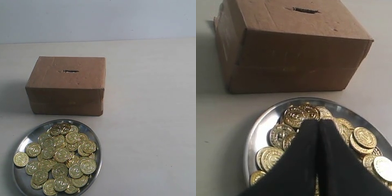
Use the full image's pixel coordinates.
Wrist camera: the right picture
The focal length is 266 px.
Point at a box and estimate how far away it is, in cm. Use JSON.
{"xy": [292, 49], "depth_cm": 34.5}
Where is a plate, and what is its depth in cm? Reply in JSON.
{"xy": [256, 131], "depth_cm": 31.2}
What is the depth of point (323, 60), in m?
0.383
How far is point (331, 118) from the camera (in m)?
0.374
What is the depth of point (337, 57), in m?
0.391
